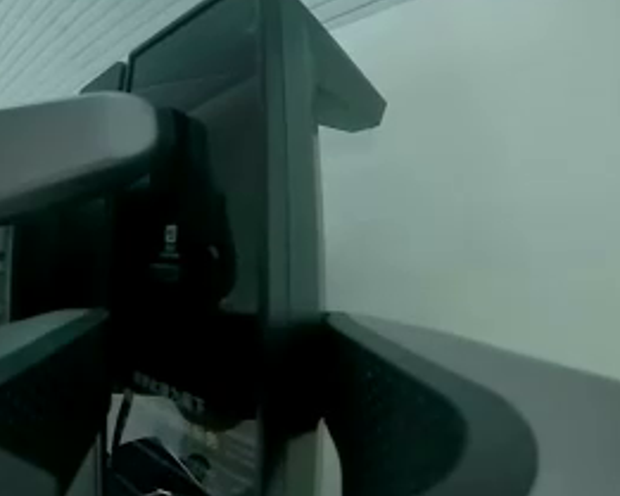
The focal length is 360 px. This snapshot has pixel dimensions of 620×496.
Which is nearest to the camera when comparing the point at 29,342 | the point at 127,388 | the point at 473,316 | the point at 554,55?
the point at 29,342

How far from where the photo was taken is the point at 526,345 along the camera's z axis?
16.9 cm

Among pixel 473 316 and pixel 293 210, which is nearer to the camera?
pixel 293 210

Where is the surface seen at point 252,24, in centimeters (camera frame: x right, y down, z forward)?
(-1.6, -6.8, 9.6)

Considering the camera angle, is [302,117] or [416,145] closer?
[302,117]

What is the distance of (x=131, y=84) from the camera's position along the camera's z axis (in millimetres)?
117

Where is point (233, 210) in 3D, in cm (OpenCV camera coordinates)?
(-2.2, -1.0, 10.2)

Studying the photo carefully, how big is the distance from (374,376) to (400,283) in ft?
0.40

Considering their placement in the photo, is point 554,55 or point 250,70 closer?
point 250,70

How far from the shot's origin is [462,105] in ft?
0.78

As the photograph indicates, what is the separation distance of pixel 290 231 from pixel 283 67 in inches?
1.97

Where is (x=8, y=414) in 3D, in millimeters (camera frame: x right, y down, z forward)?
(-61, 41, 61)

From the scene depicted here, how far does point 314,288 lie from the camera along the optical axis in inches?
4.41

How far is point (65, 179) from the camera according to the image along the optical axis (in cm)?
7.8

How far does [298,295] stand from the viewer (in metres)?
0.11

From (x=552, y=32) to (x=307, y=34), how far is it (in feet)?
0.75

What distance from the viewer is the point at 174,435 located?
4.50 inches

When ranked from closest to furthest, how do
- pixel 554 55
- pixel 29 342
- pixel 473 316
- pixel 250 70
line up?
pixel 29 342, pixel 250 70, pixel 473 316, pixel 554 55

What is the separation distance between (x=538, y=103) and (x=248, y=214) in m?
0.21

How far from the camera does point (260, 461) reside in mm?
100

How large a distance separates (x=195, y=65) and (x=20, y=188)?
6.9 centimetres

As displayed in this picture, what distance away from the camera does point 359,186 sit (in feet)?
0.82

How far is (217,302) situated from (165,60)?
87mm
